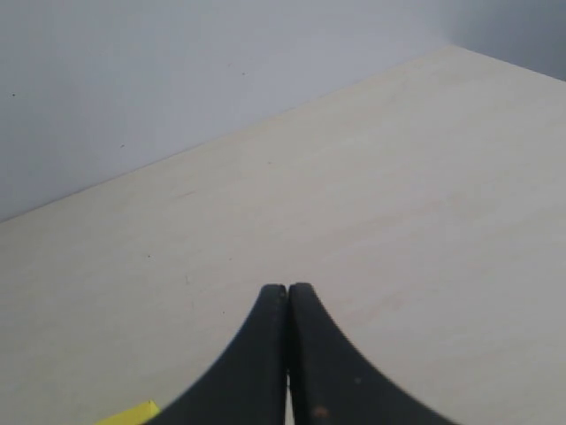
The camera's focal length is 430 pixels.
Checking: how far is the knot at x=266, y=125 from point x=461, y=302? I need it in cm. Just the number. Not in the image
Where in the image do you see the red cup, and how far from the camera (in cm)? Not visible
please estimate depth for point x=458, y=320
I need it in cm. Just the number. 29.5
Point to the grey wall. x=221, y=71
